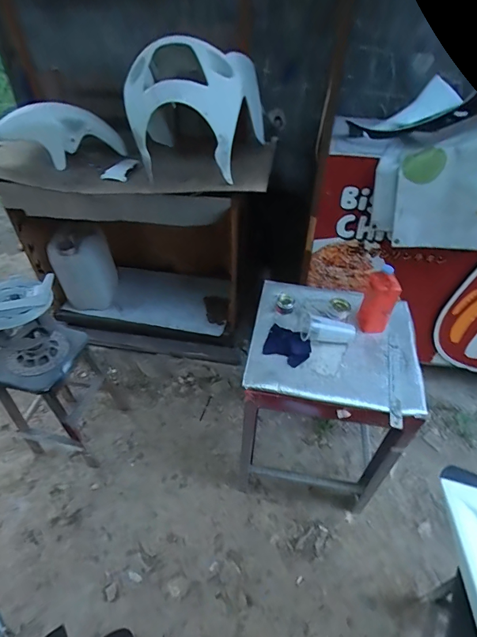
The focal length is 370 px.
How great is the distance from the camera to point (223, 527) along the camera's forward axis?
1.446 meters

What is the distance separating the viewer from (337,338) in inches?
44.88

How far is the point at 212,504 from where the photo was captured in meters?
1.509

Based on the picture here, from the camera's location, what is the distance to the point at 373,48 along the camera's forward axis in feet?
4.391

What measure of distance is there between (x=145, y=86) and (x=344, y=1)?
2.426ft

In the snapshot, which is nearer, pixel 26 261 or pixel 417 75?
pixel 417 75

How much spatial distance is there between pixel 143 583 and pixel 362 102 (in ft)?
6.473

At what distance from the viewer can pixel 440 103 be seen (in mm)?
1277

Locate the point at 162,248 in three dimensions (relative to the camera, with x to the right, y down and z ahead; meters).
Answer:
(-0.356, -0.329, 1.753)

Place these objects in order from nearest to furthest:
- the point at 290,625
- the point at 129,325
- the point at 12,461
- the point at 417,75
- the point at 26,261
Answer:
the point at 290,625 < the point at 417,75 < the point at 12,461 < the point at 129,325 < the point at 26,261

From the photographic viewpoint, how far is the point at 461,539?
0.729 metres

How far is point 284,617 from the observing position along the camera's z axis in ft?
4.083

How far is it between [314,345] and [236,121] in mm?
757

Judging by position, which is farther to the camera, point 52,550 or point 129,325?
point 129,325

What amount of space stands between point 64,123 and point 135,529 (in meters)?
1.561

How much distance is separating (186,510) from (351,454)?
2.454 ft

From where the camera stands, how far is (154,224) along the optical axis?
157.4cm

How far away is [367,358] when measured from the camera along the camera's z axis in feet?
3.687

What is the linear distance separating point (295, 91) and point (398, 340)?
1020 mm

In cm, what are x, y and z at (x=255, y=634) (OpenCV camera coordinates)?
(5.6, 103.3, 121.8)

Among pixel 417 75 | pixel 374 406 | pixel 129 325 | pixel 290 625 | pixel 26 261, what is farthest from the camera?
pixel 26 261

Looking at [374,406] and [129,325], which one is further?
[129,325]

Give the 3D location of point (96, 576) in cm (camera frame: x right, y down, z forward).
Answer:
(-50.9, 92.5, 133.6)
